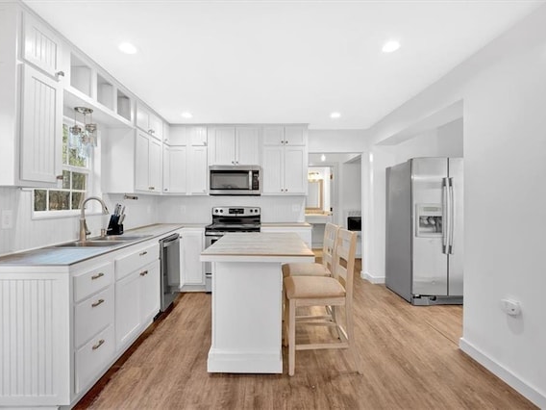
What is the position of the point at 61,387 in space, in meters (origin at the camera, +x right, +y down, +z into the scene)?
(-1.23, 1.06, 1.71)

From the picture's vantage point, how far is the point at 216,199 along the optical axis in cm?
486

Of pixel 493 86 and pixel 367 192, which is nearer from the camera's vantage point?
pixel 493 86

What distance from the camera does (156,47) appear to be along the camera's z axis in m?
2.33

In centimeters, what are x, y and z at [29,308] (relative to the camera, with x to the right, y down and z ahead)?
(-141, 60, 169)

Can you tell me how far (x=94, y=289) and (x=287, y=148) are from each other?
10.8ft

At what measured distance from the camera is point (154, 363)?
2.32 m

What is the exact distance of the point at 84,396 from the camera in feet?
6.27

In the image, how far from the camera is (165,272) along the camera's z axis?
338 cm

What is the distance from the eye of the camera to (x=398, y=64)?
2.65 meters

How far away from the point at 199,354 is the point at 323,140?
3.69 m

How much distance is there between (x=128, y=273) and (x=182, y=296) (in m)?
1.67

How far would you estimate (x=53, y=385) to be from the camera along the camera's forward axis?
5.59 feet

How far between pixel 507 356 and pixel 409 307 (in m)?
1.54

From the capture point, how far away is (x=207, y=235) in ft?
13.6

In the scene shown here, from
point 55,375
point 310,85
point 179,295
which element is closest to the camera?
point 55,375

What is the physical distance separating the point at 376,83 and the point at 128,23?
7.46 feet

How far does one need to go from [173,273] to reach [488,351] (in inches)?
123

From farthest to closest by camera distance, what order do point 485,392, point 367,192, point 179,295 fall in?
1. point 367,192
2. point 179,295
3. point 485,392

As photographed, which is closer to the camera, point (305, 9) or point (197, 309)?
point (305, 9)

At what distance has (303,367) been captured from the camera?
2285mm

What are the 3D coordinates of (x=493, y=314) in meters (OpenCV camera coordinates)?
(1.62, 0.80, 2.29)

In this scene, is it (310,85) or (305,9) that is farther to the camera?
(310,85)
